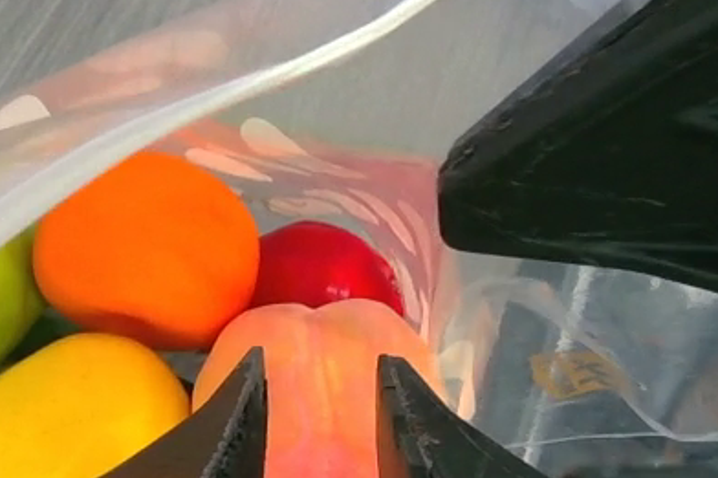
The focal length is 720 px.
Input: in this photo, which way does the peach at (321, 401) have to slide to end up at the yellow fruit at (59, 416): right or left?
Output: left
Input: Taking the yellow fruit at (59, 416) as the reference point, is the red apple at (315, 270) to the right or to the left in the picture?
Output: right
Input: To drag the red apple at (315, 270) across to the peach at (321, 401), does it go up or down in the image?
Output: down
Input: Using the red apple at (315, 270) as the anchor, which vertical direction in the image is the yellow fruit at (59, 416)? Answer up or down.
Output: down
